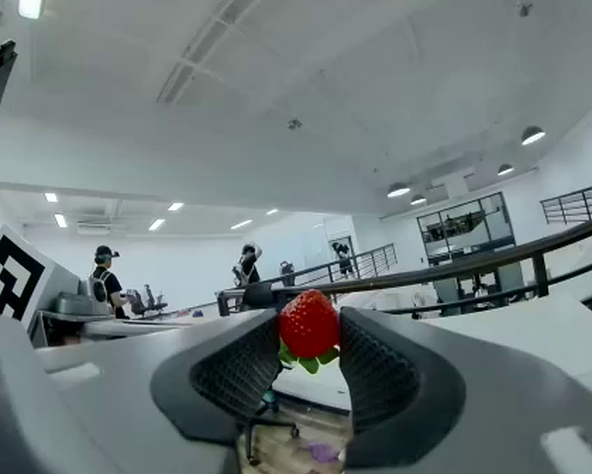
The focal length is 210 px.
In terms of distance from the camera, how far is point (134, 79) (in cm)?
171.6

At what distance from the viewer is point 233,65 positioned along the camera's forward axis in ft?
6.711

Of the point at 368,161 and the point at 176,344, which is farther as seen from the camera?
the point at 368,161

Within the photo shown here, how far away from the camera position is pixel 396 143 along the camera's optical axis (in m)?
4.351

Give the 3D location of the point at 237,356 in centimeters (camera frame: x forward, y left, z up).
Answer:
(8.1, 2.4, -4.8)

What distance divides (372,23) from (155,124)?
287.4 centimetres

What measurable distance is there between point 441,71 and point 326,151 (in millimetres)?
2774

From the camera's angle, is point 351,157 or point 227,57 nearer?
point 227,57

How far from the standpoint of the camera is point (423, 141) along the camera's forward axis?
4.348 metres

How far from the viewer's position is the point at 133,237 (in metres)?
6.005

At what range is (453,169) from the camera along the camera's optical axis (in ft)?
18.053

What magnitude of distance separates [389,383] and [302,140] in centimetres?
427.1

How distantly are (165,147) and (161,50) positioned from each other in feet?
3.635

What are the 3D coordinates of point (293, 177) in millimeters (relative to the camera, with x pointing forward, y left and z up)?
(3793, 48, 1095)

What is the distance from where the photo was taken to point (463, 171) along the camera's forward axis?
537.4 centimetres

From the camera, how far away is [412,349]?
0.216ft

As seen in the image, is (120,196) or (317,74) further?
(317,74)

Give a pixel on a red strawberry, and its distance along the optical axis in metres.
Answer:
(309, 326), 0.106 metres
